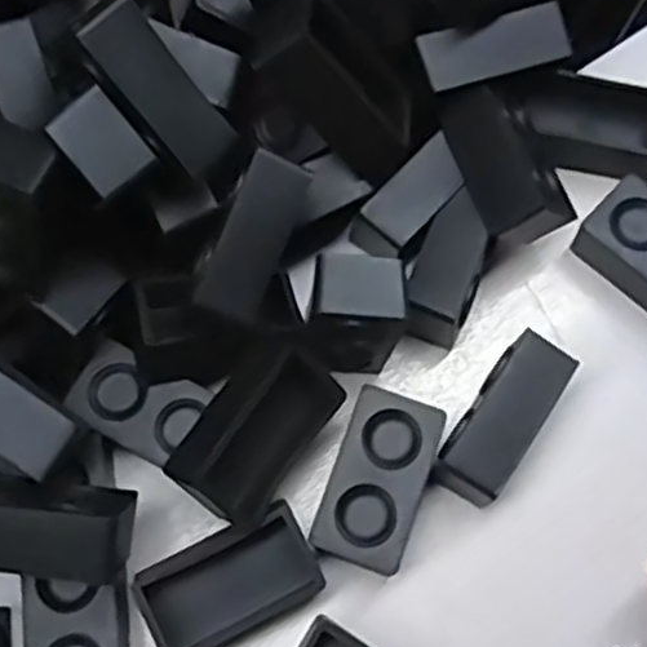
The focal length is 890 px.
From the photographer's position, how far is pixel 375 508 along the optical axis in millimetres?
220

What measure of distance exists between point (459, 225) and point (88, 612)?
134 millimetres

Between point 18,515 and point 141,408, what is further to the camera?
point 141,408

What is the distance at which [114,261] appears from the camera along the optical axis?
0.725 ft

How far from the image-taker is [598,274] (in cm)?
25.3

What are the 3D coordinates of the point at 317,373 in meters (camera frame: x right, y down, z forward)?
(-0.002, 0.012, 0.216)

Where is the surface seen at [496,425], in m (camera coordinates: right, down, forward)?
(0.041, 0.024, 0.217)

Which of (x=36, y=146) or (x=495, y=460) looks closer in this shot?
(x=36, y=146)

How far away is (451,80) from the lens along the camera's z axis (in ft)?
0.747

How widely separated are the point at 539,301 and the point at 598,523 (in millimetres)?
61

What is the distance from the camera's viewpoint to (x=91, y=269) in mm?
217

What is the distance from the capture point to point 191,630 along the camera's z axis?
0.215 m

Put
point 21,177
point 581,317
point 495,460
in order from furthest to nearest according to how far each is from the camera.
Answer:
point 581,317 > point 495,460 > point 21,177

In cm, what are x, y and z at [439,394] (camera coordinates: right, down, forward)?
(3.1, 1.9, 24.3)

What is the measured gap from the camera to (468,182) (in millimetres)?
239

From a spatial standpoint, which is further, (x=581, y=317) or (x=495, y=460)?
(x=581, y=317)

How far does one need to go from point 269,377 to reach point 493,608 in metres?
0.082

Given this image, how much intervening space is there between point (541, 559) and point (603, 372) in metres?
0.053

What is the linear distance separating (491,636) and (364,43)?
15.0 centimetres

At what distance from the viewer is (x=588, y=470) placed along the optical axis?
0.777ft

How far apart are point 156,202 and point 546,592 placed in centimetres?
13.7

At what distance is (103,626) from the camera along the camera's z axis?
0.685ft

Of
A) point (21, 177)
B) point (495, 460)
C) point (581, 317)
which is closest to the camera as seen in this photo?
point (21, 177)
